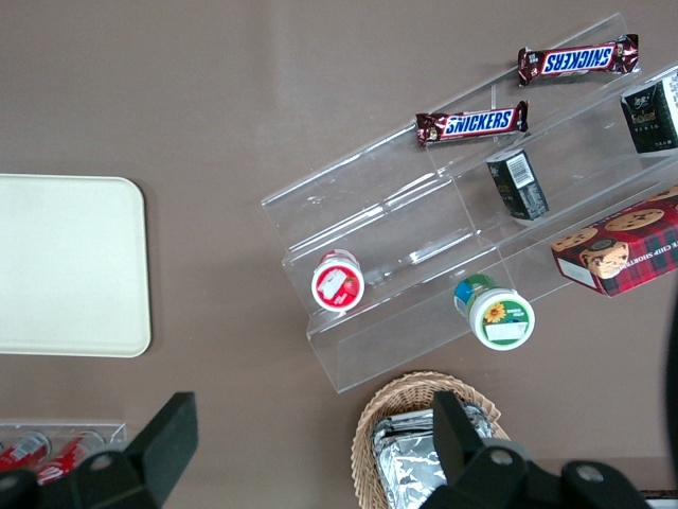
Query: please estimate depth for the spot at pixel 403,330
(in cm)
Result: Around 55.4 cm.
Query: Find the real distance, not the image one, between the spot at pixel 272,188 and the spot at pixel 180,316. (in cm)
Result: Roughly 22.8 cm in a straight line.
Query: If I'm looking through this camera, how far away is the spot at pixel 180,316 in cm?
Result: I'd say 60.2 cm.
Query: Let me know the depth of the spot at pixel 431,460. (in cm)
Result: Roughly 53.8 cm from the viewpoint.
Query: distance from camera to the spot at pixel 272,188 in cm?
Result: Roughly 56.5 cm from the viewpoint.
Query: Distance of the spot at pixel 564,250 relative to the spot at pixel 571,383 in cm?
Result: roughly 31.3 cm
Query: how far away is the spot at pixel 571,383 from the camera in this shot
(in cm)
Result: I'd say 61.4 cm.
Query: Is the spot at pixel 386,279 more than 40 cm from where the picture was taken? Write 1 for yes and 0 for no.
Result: 1
